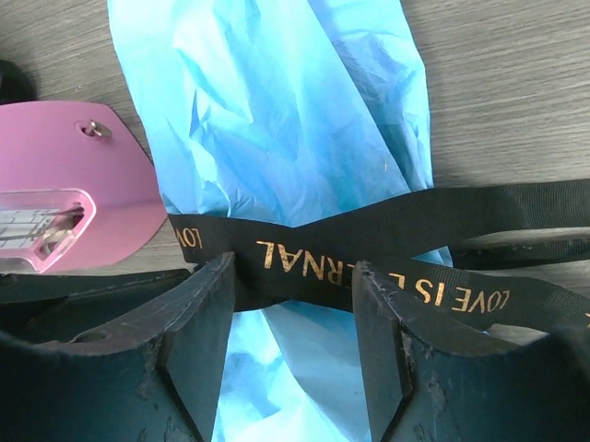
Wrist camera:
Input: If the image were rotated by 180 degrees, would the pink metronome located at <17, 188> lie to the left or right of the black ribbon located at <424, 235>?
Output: right
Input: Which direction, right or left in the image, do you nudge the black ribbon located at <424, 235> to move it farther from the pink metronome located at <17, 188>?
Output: right
